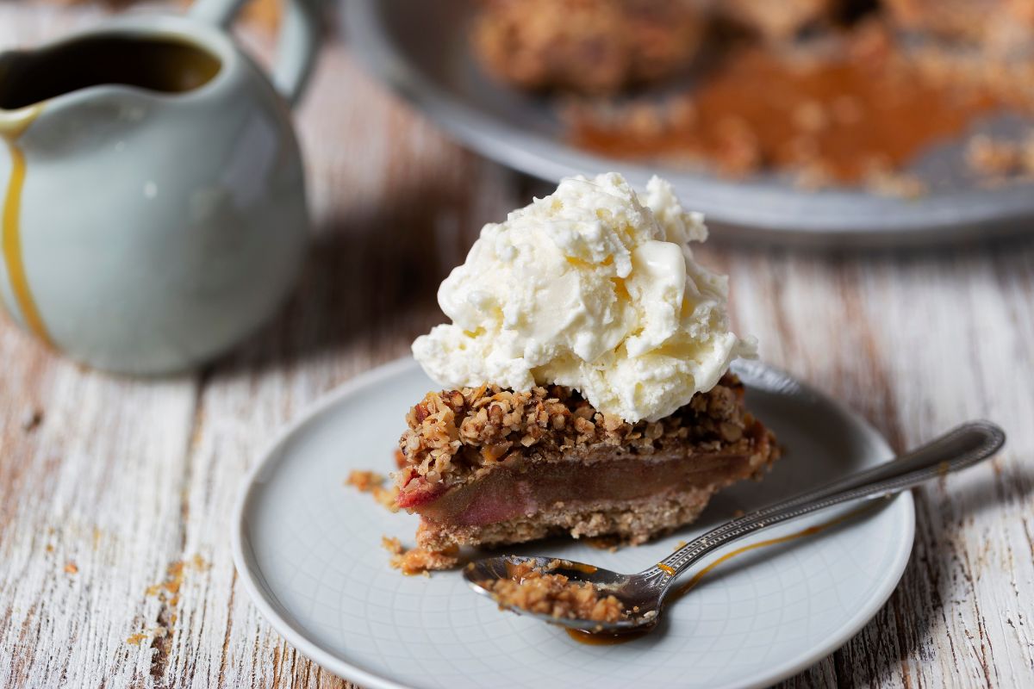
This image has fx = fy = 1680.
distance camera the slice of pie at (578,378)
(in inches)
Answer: 16.3in
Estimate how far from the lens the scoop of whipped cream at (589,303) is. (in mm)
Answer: 405mm
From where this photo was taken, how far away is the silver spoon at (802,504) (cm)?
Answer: 42.6cm
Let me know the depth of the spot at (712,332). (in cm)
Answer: 41.5cm
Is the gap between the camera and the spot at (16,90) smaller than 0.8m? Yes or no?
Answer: Yes
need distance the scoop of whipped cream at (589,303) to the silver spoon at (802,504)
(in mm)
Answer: 77mm
